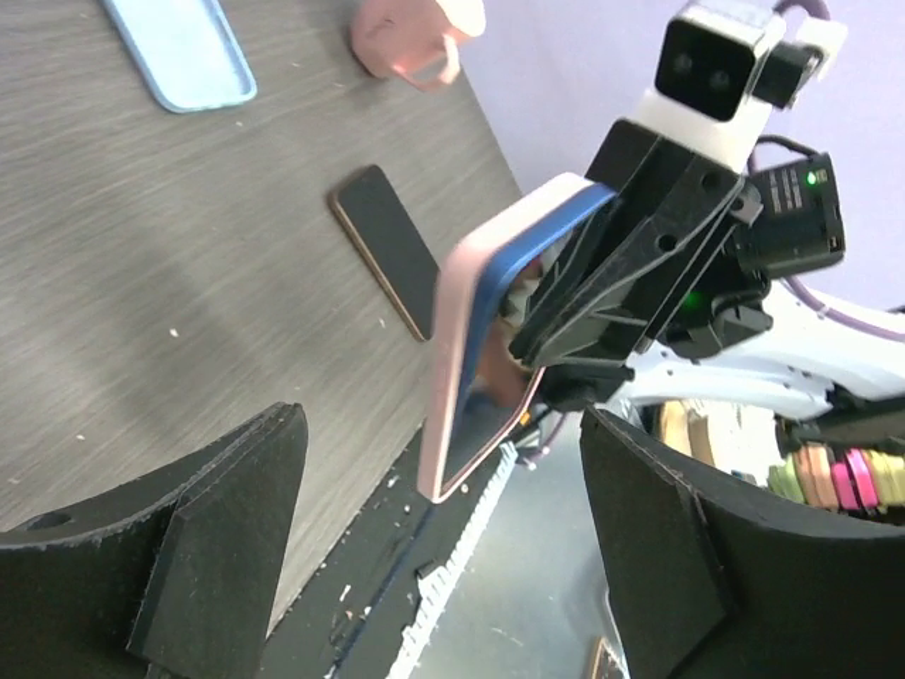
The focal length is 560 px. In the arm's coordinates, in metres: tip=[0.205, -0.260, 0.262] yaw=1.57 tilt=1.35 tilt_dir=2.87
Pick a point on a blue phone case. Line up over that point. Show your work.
Blue phone case: at (583, 205)
Spot straight below the gripper: (97, 475)
Error right in the picture: about 0.032 m
Error up in the picture: about 0.067 m
Picture right, in the arm's axes = (cos(yaw), sin(yaw)) = (cos(1.57), sin(1.57)) = (0.001, 1.000)
Picture up, in the arm's axes = (-sin(yaw), cos(yaw)) = (-1.000, 0.001)
Move = error right * picture right + error up * picture up = 0.032 * (0.001, 1.000) + 0.067 * (-1.000, 0.001) = (-0.067, 0.032) m
Goal = tip + move = (0.205, -0.260) + (-0.067, 0.032) = (0.138, -0.228) m
Length of the move = sqrt((-0.067)^2 + 0.032^2) = 0.074 m
Lined up before the move (within 0.02 m)? 0.074 >= 0.02, so no
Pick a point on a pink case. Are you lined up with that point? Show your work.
Pink case: at (463, 268)
Spot straight below the gripper: (97, 475)
Error right in the picture: about -0.003 m
Error up in the picture: about 0.038 m
Picture right, in the arm's axes = (cos(yaw), sin(yaw)) = (cos(1.57), sin(1.57)) = (0.001, 1.000)
Picture up, in the arm's axes = (-sin(yaw), cos(yaw)) = (-1.000, 0.001)
Move = error right * picture right + error up * picture up = -0.003 * (0.001, 1.000) + 0.038 * (-1.000, 0.001) = (-0.038, -0.003) m
Goal = tip + move = (0.205, -0.260) + (-0.038, -0.003) = (0.167, -0.263) m
Length of the move = sqrt((-0.038)^2 + (-0.003)^2) = 0.038 m
Lined up (within 0.02 m)? 0.038 >= 0.02, so no
